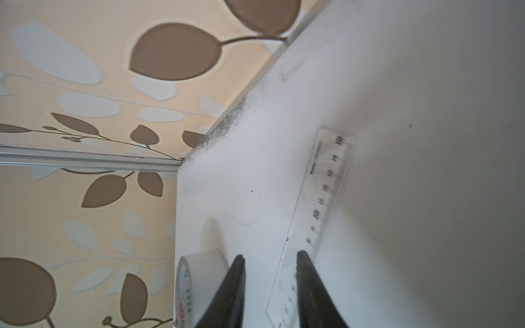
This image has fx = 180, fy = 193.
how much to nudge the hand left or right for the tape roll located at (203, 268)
Probably 7.8cm to the left.
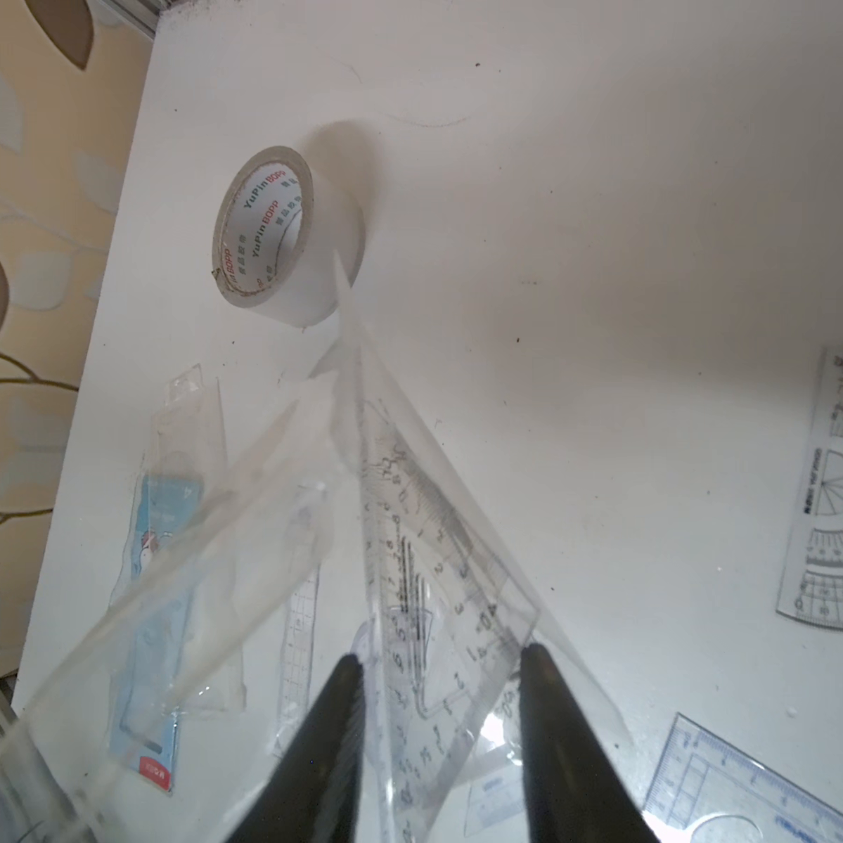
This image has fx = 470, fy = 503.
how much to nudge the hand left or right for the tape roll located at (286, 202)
Probably 10.4cm to the left.
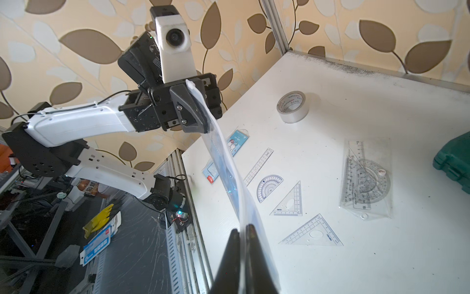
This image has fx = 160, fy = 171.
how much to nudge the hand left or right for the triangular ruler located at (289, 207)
Probably 12.4cm to the right.
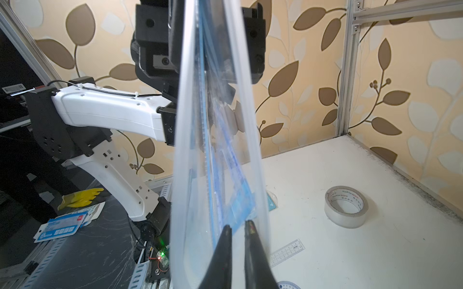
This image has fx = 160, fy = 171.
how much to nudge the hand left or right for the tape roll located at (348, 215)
Probably 27.6cm to the right.
